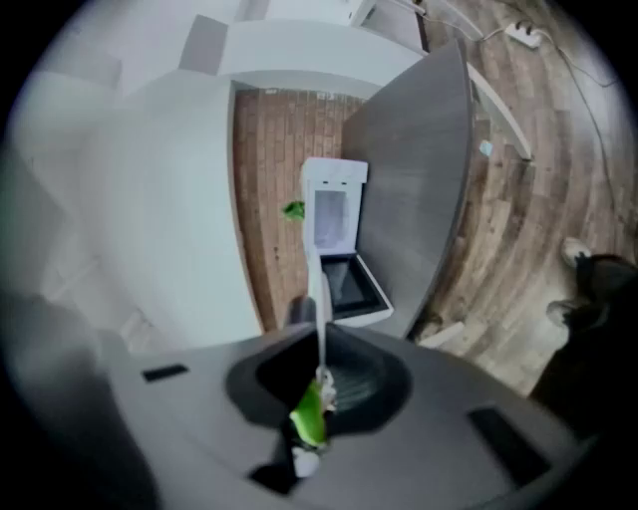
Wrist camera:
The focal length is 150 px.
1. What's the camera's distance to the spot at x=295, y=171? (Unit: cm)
about 85.5 cm
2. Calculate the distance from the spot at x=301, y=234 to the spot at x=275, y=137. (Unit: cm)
about 64.3 cm
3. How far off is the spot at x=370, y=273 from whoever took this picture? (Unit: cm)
about 60.3 cm
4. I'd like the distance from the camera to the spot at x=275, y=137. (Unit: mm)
about 744 mm
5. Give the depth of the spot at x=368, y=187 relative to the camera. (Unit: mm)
about 575 mm
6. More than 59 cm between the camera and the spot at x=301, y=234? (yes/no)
yes
